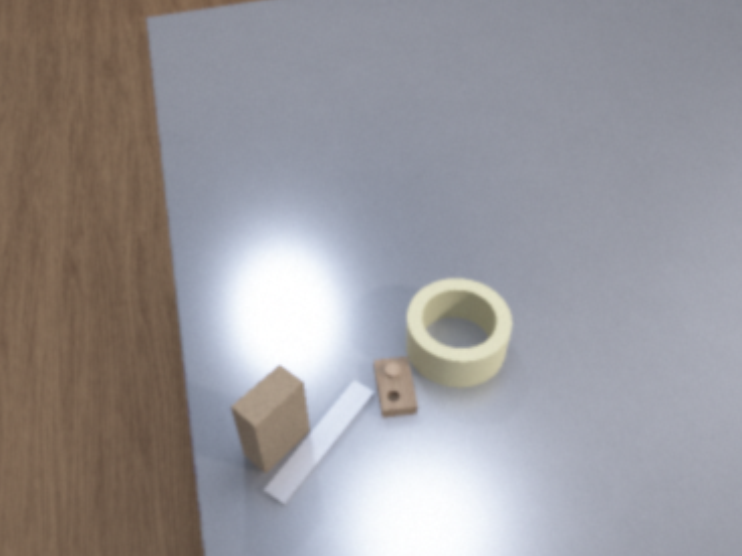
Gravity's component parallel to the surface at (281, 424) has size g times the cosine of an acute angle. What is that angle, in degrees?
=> 0
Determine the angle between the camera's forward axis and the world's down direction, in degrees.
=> 40
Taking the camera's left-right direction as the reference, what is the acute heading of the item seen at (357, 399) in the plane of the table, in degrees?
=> 56
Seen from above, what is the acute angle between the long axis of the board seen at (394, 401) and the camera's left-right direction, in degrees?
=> 82
